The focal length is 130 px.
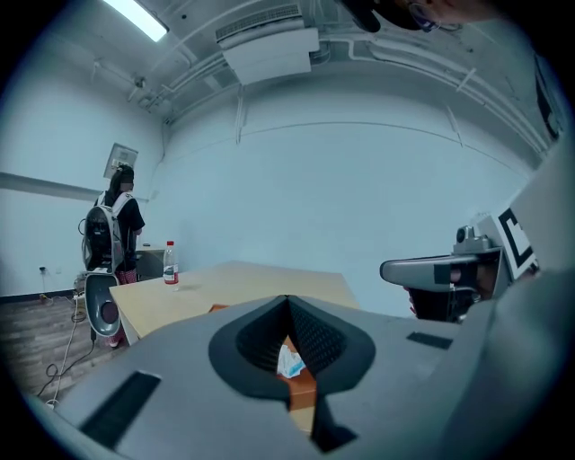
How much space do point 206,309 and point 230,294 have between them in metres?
0.158

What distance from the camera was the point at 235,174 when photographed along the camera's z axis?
1.363 meters

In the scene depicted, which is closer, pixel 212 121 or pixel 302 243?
pixel 302 243

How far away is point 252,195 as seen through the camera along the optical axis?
1.300 metres

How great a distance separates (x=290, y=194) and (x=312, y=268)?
67.5 cm

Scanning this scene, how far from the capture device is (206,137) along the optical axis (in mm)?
1542

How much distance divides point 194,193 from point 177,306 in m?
1.564

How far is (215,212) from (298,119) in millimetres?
1359

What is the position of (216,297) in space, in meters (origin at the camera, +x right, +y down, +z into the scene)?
(-0.296, 0.295, 0.508)

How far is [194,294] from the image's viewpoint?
0.500 metres

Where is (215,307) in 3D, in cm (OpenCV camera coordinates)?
(-19.6, 21.8, 32.0)

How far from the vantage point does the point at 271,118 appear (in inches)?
51.10

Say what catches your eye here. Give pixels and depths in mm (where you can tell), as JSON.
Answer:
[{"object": "bottle", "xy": [171, 264], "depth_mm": 491}, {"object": "box", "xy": [303, 393]}, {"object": "person", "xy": [132, 214]}]

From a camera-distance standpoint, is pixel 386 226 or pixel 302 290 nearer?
pixel 302 290

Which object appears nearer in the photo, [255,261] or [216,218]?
[255,261]

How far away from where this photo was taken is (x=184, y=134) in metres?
1.702

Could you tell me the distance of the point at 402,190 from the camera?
95.8 centimetres

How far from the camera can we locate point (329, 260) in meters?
1.089
